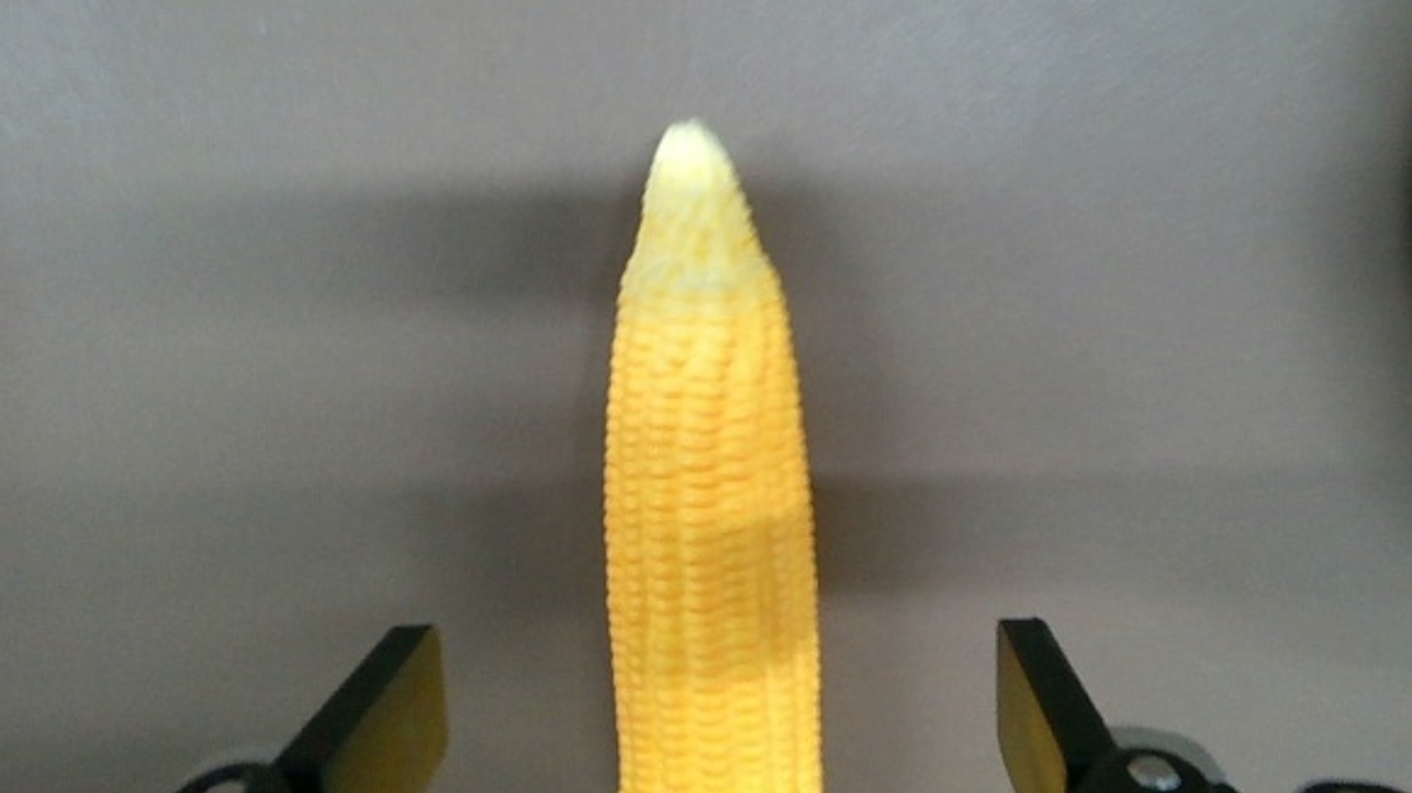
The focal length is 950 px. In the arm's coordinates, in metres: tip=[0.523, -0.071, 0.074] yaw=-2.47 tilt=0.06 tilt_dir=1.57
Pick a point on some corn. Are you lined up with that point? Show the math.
Corn: pixel (712, 563)
Spot straight below the gripper: (737, 555)
Gap right in the image ≈ -0.006 m
Gap up in the image ≈ -0.001 m
Image right, in the arm's axes = (cos(yaw), sin(yaw)) = (cos(-2.47), sin(-2.47)) = (-0.783, -0.622)
Image up, in the arm's axes = (-sin(yaw), cos(yaw)) = (0.622, -0.783)
Move = gap right × image right + gap up × image up = -0.006 × (-0.783, -0.622) + (-0.001) × (0.622, -0.783) = (0.004, 0.005) m
Goal = tip + move = (0.523, -0.071) + (0.004, 0.005) = (0.527, -0.066) m
Length of the move = √(0.004² + 0.005²) = 0.006 m
Lined up (within 0.02 m)? 0.006 < 0.02, so yes
